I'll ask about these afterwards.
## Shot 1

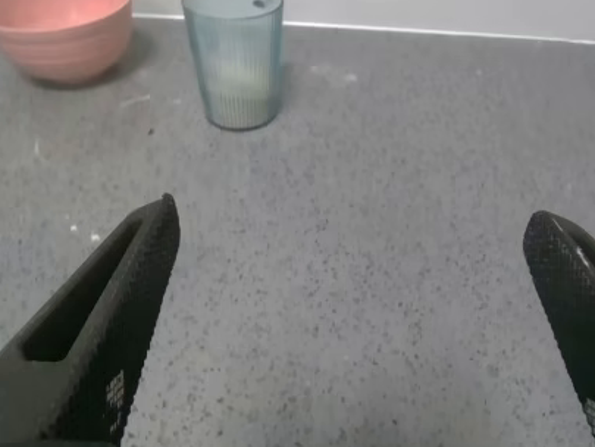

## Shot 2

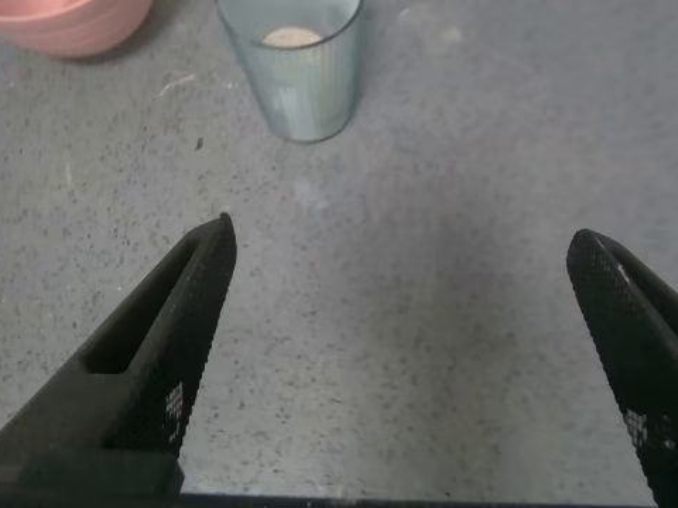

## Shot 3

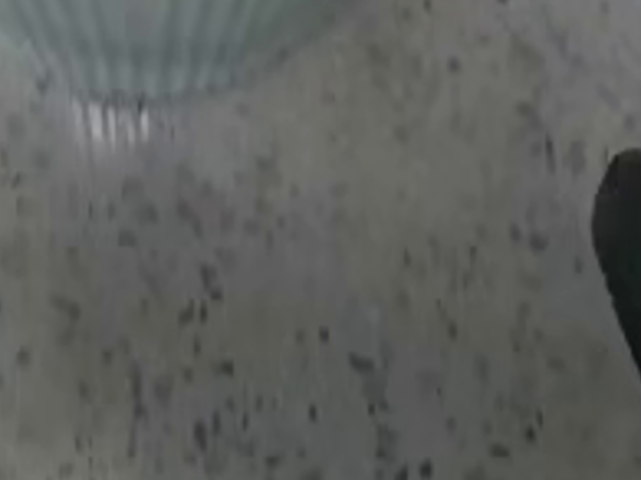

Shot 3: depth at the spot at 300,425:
0.179 metres
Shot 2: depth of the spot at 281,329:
0.310 metres
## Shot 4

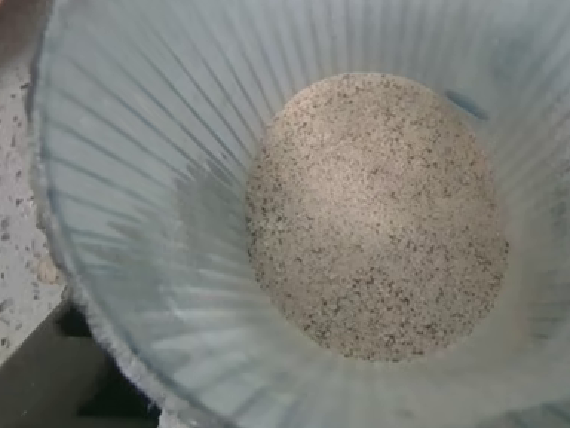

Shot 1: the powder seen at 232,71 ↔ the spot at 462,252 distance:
0.240 metres
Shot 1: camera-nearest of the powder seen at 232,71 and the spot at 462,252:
The spot at 462,252
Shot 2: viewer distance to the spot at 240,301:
0.317 metres
